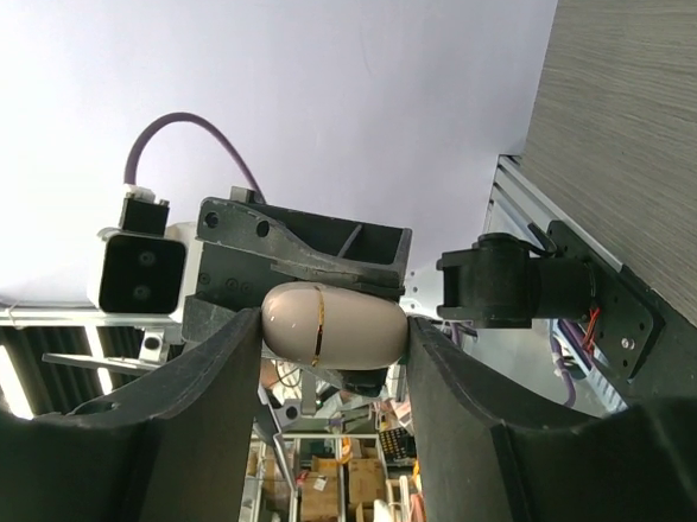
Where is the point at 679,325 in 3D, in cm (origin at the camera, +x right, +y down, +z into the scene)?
(25.4, 5.0, 35.5)

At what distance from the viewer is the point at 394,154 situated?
2.340ft

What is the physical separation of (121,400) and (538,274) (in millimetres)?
427

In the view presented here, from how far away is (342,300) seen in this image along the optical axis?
0.450ft

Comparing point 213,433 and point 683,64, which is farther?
point 683,64

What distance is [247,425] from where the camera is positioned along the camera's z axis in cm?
11.3

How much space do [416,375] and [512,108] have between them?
26.01 inches

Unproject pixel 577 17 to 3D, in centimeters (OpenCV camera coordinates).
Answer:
(24.9, -26.6, 50.9)

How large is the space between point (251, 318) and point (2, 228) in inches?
31.39

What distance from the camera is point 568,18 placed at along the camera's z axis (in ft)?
1.734

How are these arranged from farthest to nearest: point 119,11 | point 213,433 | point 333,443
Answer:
point 333,443, point 119,11, point 213,433

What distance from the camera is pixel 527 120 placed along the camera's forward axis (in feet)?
2.284

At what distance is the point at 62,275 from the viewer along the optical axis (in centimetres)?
77.9

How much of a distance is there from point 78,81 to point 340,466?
13.178 feet

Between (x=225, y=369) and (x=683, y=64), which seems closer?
(x=225, y=369)

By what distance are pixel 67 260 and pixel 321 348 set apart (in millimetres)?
781

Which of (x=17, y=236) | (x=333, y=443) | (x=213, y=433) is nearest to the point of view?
(x=213, y=433)

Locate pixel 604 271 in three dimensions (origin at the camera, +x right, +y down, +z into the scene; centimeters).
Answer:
(24.0, 1.0, 43.5)

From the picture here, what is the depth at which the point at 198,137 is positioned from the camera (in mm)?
680

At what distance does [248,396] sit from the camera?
11.4 cm

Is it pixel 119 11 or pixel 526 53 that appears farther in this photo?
pixel 526 53

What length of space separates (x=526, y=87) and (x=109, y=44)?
0.577 metres

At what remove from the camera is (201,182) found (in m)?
0.715
